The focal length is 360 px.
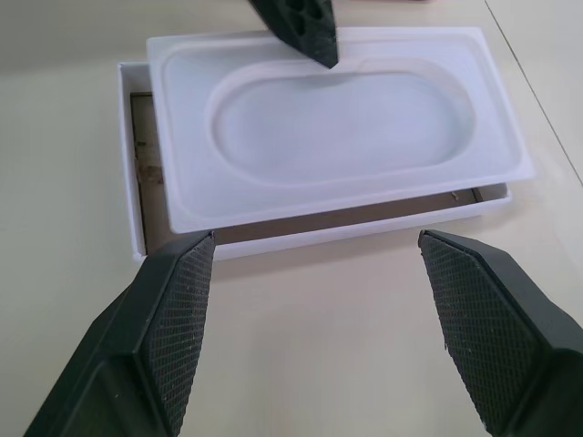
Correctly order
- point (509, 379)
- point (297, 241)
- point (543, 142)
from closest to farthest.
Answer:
point (509, 379) → point (297, 241) → point (543, 142)

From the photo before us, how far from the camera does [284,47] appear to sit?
164mm

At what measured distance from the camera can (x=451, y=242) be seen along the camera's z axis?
0.086 metres

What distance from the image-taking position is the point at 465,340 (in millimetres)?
77

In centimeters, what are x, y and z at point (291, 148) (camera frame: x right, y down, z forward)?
(0.2, -3.0, 15.6)

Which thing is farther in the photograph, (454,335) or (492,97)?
(492,97)

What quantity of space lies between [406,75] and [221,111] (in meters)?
0.099

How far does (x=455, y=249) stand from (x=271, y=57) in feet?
0.398

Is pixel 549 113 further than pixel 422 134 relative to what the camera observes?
Yes

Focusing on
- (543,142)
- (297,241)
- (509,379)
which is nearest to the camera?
(509,379)

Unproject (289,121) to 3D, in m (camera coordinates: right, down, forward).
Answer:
(0.001, -0.043, 0.161)

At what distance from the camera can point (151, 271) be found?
7.0 cm

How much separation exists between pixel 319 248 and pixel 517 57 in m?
0.235

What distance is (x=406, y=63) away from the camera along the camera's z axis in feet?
0.600

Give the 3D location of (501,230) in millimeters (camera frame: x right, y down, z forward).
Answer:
(118, 7, 196)

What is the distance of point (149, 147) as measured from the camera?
0.162m

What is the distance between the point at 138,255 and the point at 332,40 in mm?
123

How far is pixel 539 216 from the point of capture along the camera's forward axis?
0.208 m

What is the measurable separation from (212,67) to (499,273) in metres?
0.137

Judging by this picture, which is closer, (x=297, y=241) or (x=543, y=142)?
(x=297, y=241)

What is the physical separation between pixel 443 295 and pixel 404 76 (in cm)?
13.5

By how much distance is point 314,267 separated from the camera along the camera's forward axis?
154 mm

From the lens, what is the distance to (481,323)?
71 mm
